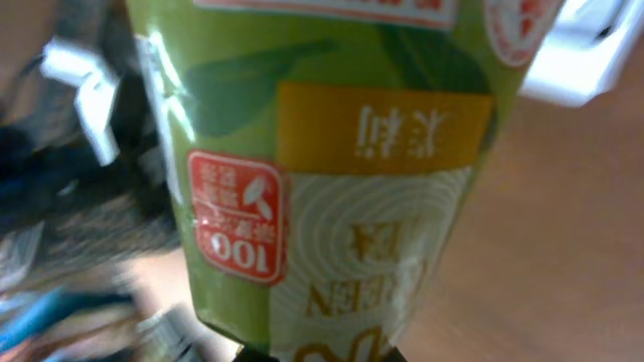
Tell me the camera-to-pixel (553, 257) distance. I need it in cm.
About 30.3 centimetres
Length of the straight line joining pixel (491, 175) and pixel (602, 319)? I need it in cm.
About 15.4 centimetres
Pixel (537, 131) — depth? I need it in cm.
About 32.6 centimetres
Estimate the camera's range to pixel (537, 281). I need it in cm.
About 30.8 centimetres
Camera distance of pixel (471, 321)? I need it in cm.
About 34.0 centimetres
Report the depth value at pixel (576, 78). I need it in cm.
About 31.0 centimetres
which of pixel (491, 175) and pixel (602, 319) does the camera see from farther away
Pixel (491, 175)
